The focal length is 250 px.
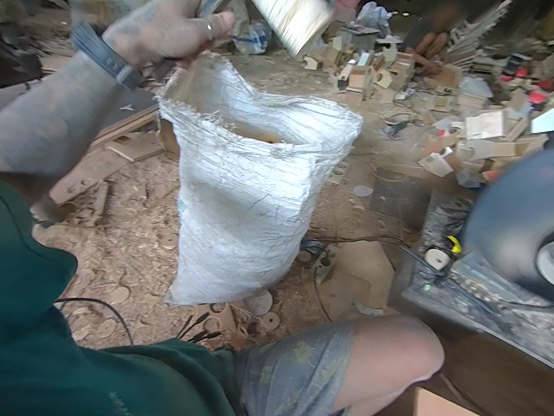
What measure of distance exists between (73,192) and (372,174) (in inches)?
61.05

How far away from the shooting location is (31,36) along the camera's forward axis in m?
0.77

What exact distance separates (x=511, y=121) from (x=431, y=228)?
1347mm

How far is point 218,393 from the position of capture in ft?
1.21

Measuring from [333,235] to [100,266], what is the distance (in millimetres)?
936

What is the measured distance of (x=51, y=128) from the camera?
273 mm

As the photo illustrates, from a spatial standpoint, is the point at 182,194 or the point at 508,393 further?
the point at 508,393

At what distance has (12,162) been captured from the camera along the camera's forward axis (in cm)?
26.8

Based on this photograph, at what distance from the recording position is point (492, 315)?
1.826 ft

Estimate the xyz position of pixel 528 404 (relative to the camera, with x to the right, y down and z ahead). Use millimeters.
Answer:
(727, 567, 727)

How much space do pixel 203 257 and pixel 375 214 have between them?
0.89 metres

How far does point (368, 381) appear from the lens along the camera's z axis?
0.41m

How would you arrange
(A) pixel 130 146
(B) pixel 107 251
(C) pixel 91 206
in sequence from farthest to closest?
1. (A) pixel 130 146
2. (C) pixel 91 206
3. (B) pixel 107 251

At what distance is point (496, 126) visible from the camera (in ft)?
4.80

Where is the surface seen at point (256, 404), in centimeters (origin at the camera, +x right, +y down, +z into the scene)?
(-3.3, 32.7, 41.8)

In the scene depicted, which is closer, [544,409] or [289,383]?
[289,383]

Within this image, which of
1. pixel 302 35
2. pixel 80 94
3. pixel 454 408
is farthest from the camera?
pixel 454 408

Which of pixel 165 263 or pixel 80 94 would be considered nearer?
pixel 80 94

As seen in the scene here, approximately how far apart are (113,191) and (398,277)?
51.95 inches

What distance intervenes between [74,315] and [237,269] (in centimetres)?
60.2

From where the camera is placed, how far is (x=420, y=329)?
42.2 cm

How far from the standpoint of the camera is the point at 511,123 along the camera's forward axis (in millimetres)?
1480

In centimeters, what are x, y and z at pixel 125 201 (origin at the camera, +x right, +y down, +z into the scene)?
(-72.7, -2.9, 120.6)
